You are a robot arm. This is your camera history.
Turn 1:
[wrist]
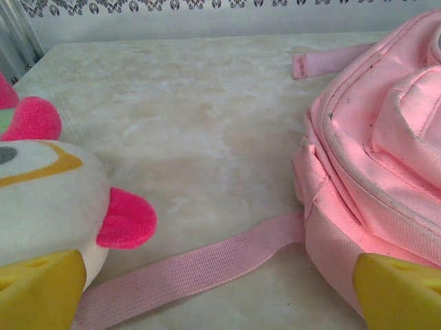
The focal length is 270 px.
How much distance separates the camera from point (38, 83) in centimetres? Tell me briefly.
I'd say 33.8 centimetres.
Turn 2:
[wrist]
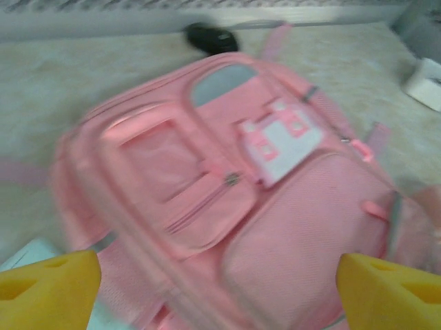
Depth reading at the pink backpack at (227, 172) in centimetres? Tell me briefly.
30.1 centimetres from the camera.
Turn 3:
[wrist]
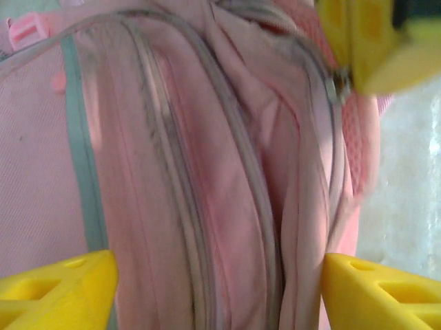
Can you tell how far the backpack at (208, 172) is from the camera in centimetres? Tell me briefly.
About 12.7 centimetres.
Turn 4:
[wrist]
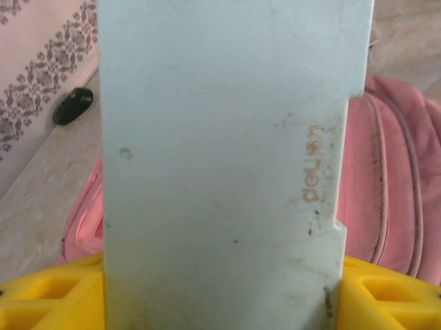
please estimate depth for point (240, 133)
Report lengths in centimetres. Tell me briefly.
About 6.4 centimetres.
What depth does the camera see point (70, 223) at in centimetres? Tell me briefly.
33.3 centimetres or so.
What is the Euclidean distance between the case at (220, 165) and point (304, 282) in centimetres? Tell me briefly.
approx 3.6 centimetres
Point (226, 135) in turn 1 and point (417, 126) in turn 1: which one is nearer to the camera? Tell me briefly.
Looks like point (417, 126) in turn 1.
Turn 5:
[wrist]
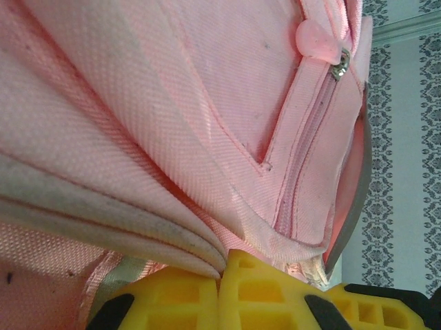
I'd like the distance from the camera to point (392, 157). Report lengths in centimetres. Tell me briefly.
Its depth is about 69.9 centimetres.
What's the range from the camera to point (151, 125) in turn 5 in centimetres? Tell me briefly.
About 6.2 centimetres from the camera.
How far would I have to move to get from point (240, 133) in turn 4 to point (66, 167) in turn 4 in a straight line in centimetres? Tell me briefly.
Straight line: 50.5 centimetres.
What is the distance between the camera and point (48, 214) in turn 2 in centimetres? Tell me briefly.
Close to 29.1 centimetres.
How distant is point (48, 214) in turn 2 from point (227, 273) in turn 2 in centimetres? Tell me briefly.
20.2 centimetres
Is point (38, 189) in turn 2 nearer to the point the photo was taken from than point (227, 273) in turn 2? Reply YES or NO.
NO
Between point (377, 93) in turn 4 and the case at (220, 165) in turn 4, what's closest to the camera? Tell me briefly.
The case at (220, 165) in turn 4 sits closer.
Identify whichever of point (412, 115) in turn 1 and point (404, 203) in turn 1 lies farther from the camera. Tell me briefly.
Point (412, 115) in turn 1, I'd say.
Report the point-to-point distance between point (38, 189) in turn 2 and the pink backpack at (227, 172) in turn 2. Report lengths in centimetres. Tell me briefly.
~21.2 centimetres
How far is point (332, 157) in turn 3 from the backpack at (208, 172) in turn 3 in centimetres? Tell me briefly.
Approximately 5.5 centimetres.
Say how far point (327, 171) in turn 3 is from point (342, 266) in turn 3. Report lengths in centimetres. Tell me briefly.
My estimate is 3.2 centimetres.
